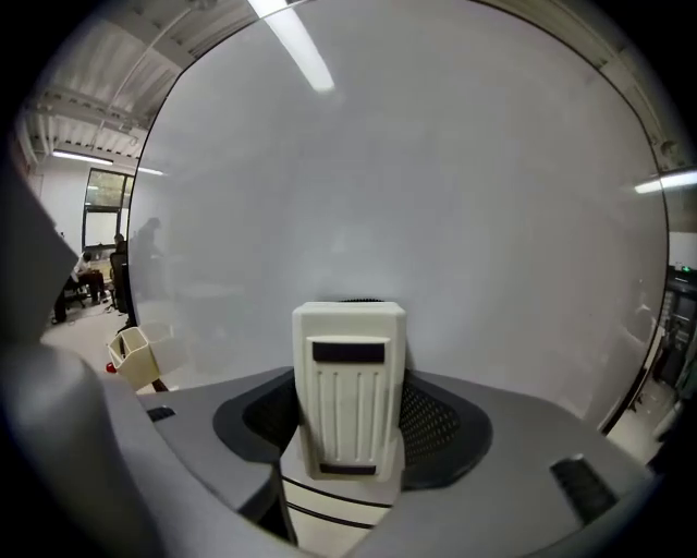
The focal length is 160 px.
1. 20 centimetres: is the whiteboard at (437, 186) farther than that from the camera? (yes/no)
No.
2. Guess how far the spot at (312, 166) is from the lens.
10.2 centimetres.
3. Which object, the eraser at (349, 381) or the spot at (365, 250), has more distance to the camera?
The spot at (365, 250).
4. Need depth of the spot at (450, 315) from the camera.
9.3 centimetres.
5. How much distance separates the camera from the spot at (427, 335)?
9.7 centimetres.
